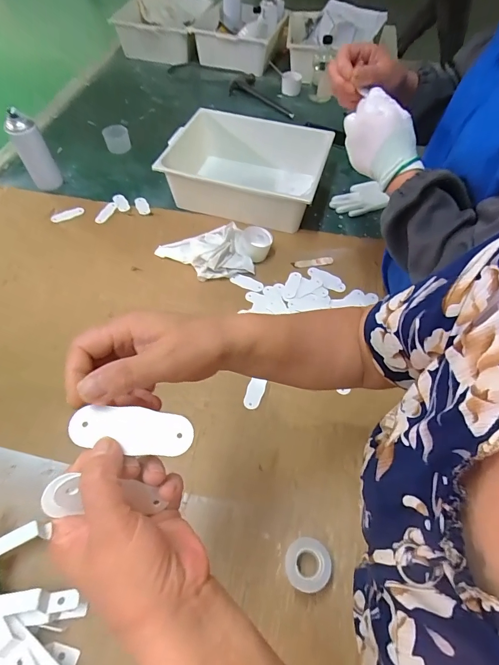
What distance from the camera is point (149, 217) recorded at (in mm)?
887

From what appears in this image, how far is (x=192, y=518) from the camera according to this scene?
535 millimetres

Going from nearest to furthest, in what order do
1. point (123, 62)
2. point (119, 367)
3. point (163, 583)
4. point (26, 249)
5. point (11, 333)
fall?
point (163, 583)
point (119, 367)
point (11, 333)
point (26, 249)
point (123, 62)

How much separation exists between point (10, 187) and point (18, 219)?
5.76 inches

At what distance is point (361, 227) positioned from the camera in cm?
88.8

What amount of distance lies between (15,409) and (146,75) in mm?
1258

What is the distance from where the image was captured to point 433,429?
0.242 metres

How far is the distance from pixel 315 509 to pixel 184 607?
0.393 m

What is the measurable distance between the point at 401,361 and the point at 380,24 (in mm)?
1484

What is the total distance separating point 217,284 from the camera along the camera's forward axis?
0.773 m

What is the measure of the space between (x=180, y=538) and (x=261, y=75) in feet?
4.954

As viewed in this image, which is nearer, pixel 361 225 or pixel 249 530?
pixel 249 530

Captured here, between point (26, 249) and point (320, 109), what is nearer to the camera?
point (26, 249)

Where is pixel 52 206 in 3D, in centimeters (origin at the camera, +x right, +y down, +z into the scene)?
(-47.9, -30.9, 89.4)

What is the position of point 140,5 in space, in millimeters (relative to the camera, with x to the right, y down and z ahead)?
(-443, -1337, 1457)

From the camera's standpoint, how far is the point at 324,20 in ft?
4.216

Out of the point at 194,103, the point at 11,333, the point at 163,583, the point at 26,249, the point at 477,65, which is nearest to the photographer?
the point at 163,583

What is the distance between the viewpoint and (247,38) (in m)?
1.222

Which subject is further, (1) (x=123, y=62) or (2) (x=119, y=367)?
(1) (x=123, y=62)

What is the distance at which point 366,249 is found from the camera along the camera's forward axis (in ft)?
2.721

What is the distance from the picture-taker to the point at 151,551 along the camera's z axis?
19.8cm

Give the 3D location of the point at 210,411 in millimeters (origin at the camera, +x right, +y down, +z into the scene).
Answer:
(-62, 128, 602)

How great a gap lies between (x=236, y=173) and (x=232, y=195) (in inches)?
9.15
